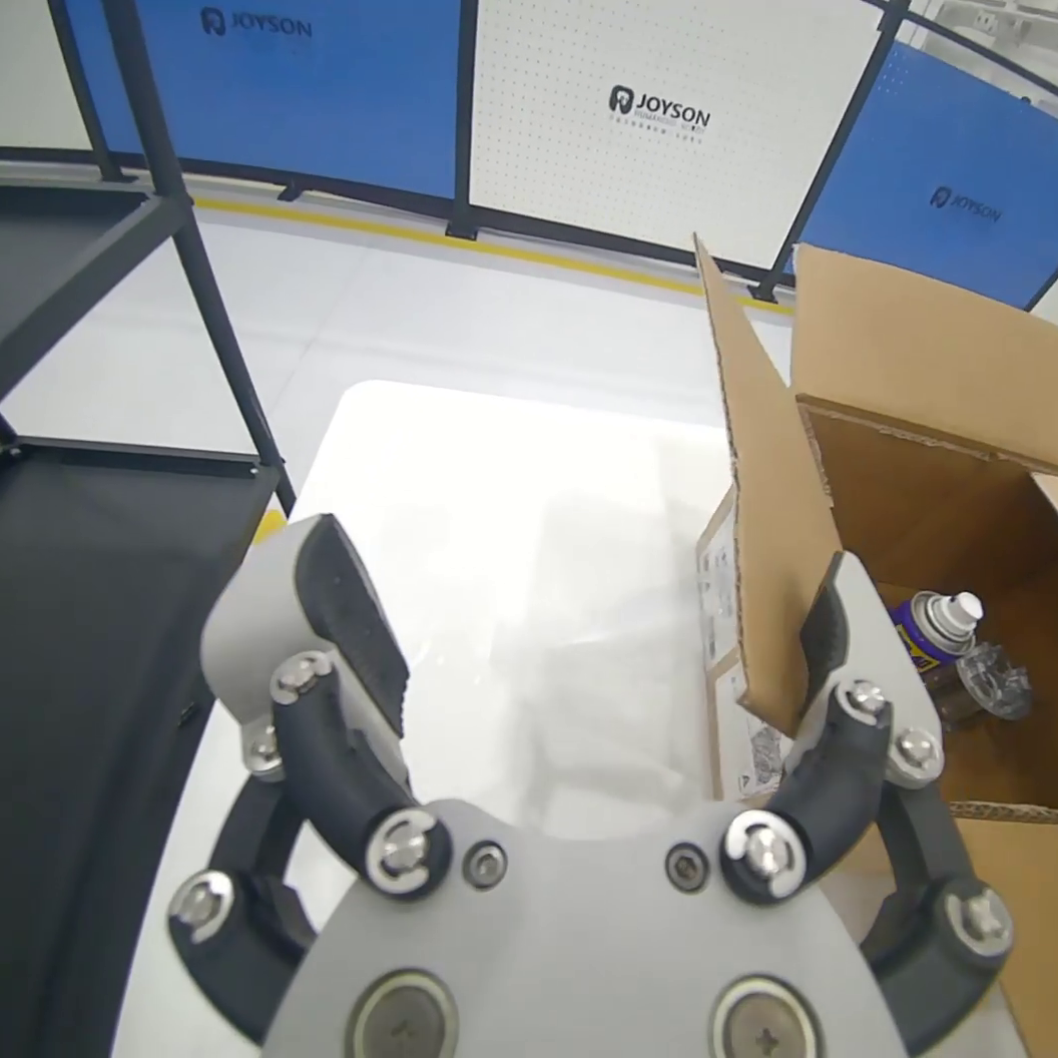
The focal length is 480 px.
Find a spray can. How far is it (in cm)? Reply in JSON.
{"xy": [936, 626], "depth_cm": 28.1}
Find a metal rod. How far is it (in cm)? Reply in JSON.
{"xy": [887, 31], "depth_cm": 159.6}
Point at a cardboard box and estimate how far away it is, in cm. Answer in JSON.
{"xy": [914, 442], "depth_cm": 31.3}
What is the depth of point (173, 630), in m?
0.505
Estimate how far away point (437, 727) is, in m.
0.290
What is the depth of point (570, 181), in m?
2.045
